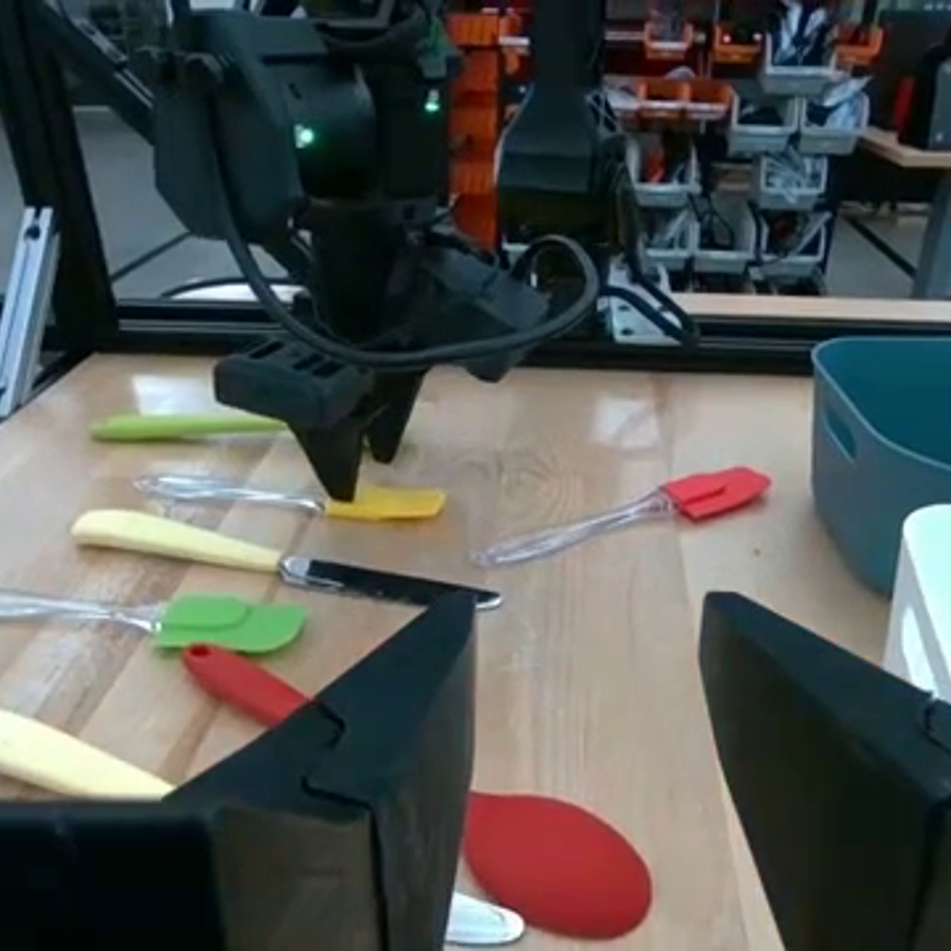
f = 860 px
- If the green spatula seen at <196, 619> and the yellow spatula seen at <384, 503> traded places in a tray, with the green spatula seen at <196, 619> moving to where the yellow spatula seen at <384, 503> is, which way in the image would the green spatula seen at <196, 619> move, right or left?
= right
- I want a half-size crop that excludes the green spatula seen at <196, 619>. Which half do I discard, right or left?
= left
